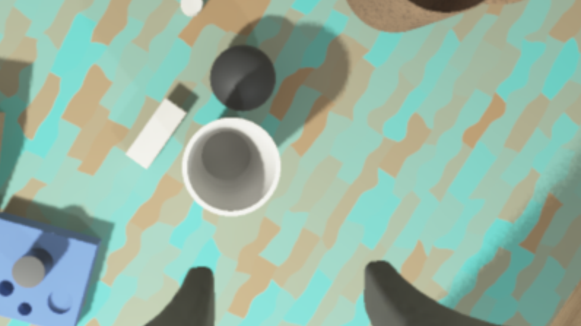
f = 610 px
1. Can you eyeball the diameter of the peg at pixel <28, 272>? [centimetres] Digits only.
3
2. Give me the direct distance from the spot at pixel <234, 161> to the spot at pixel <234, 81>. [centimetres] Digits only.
9
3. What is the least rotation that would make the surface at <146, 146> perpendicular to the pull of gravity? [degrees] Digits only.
0
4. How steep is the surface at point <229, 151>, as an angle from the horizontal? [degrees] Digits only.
0
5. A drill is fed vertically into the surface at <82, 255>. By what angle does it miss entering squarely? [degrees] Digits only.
0
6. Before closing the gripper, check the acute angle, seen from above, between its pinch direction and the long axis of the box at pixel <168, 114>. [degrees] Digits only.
52
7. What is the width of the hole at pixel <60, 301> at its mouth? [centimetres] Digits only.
2
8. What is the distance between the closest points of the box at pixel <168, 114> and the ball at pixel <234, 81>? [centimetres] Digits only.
3
